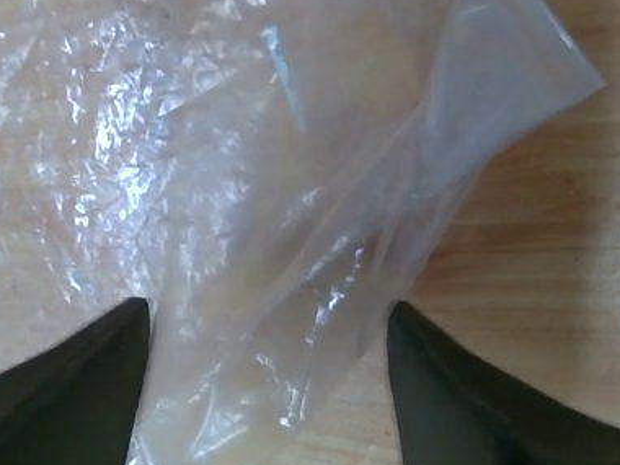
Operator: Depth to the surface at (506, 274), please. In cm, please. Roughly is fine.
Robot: about 15 centimetres
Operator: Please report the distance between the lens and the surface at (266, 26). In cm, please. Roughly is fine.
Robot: about 15 centimetres
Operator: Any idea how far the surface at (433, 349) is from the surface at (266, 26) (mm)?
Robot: about 89 millimetres
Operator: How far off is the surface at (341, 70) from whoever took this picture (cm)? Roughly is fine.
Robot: about 15 centimetres
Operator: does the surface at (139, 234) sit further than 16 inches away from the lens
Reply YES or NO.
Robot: NO
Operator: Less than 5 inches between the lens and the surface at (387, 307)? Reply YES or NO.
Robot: NO
